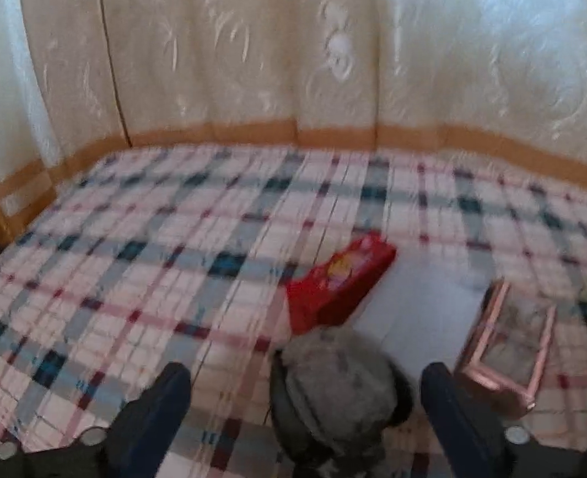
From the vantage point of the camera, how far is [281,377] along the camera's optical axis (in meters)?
0.104

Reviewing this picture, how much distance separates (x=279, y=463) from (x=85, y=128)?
0.457 meters

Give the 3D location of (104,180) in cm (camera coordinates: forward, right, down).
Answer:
(35.1, -22.3, -7.4)

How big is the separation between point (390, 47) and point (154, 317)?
289mm

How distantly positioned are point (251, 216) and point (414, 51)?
21.1cm

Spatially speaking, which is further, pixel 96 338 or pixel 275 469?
pixel 96 338

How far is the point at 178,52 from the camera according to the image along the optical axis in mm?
312

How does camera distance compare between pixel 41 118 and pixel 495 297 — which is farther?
pixel 41 118

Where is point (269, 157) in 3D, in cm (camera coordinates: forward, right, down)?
(34.4, -2.5, -8.6)

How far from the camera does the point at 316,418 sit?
0.091 meters

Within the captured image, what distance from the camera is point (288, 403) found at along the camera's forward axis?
97 millimetres

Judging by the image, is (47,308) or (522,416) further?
(47,308)

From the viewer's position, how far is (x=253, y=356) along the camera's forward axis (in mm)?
160

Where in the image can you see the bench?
(94, 286)

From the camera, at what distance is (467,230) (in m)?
0.231

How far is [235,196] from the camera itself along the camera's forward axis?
0.284m

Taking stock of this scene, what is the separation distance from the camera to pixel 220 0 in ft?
0.879

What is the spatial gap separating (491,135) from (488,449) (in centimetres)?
34.2
